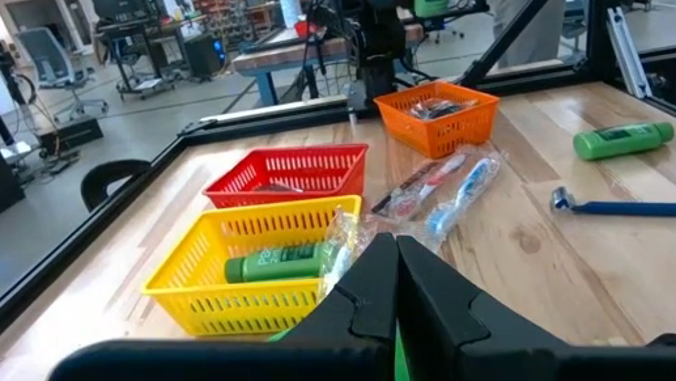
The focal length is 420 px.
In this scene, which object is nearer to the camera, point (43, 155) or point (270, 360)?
point (270, 360)

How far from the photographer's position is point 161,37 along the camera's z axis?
4.303 meters

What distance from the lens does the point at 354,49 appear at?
2.235ft

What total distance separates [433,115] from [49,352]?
513 mm

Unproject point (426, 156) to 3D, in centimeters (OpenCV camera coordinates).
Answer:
(12.1, -4.6, 56.9)

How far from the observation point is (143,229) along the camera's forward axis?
55.2 centimetres

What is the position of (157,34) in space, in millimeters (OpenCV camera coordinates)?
(-1799, -1557, 4286)

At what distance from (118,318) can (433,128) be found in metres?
0.404

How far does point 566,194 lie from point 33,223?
3.320 m

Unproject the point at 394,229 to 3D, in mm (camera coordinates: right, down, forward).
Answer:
(58, 40, 431)

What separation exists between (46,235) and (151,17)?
98.50 inches

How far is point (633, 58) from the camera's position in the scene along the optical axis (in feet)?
2.057

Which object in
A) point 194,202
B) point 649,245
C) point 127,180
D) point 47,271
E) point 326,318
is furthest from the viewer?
point 127,180

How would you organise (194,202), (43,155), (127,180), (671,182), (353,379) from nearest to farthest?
(353,379)
(671,182)
(194,202)
(127,180)
(43,155)

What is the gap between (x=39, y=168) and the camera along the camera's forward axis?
366.7 cm

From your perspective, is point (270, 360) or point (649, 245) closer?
point (270, 360)

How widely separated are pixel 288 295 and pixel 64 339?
0.758ft

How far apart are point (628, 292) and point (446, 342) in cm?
31.1

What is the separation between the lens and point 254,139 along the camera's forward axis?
78.9 centimetres

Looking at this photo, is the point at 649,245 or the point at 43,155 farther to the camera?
the point at 43,155

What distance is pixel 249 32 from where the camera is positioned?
168.09 inches

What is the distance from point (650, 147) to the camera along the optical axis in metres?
0.461

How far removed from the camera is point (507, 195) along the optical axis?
444 millimetres
